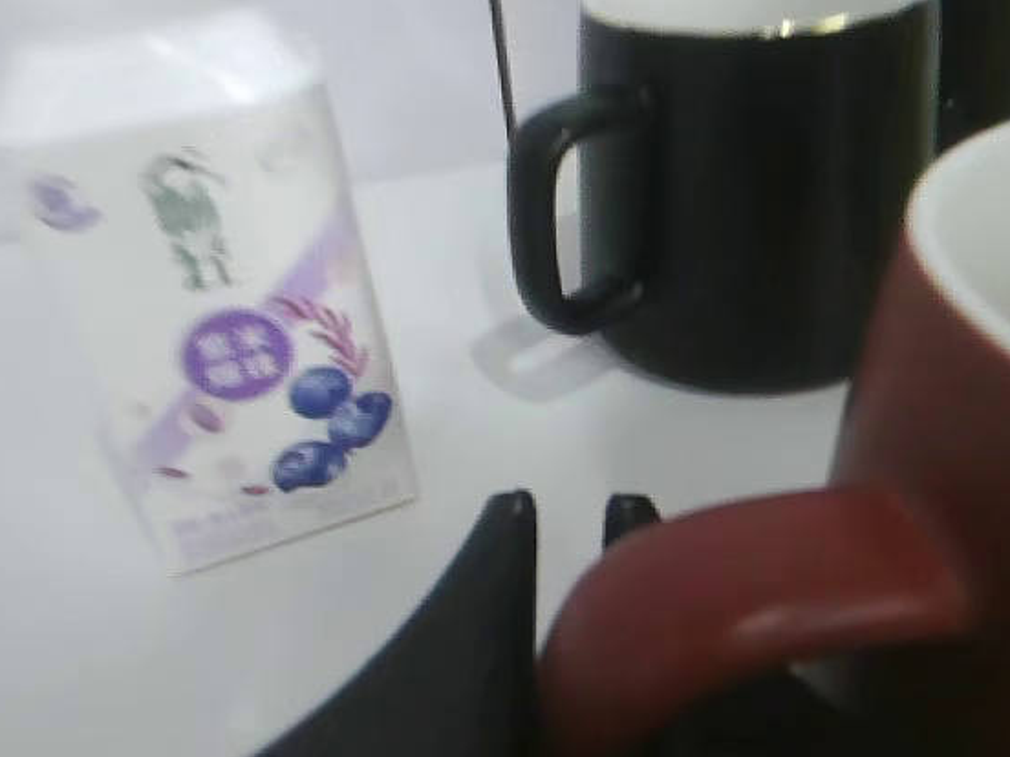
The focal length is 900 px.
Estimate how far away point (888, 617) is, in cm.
6.4
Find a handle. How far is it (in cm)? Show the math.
Pixel: (712, 598)
Opposite edges: (699, 514), (761, 673)
Span in the image = √((761 − 699)² + (673 − 514)²) = 171 px
Physical span ≈ 1.3 cm
Distance = focal length × physical span ÷ span in the image = 900 × 1.3 ÷ 171 = 6.8 cm
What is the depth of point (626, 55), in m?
0.19
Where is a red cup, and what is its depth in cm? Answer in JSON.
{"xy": [952, 584], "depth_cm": 6.6}
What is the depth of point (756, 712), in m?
0.07
